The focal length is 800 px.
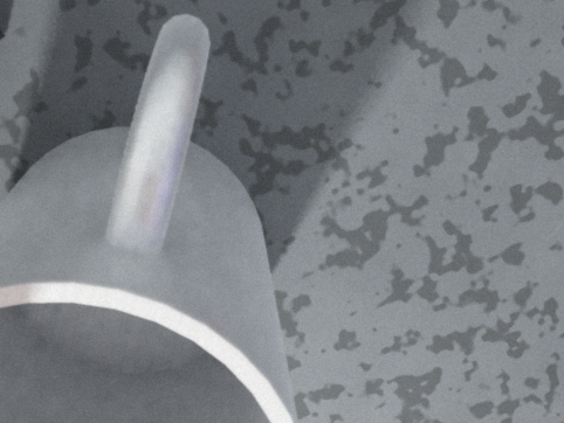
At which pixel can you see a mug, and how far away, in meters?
[91, 376], 0.234 meters

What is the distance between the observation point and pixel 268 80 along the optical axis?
222 millimetres

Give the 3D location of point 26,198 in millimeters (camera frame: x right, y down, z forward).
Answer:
(-54, -3, 166)

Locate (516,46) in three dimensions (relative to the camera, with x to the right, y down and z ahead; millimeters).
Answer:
(64, -45, 225)

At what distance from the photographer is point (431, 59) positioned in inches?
8.82

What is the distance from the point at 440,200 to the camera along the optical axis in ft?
0.776

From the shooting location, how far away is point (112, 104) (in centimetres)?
22.0

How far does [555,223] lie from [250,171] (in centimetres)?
9.1

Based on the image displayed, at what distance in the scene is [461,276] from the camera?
0.244 metres

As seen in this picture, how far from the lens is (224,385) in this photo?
0.700 ft

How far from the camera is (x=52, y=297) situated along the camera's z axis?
0.378 ft

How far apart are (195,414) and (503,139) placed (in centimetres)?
11.5

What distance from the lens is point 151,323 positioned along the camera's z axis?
0.236 m
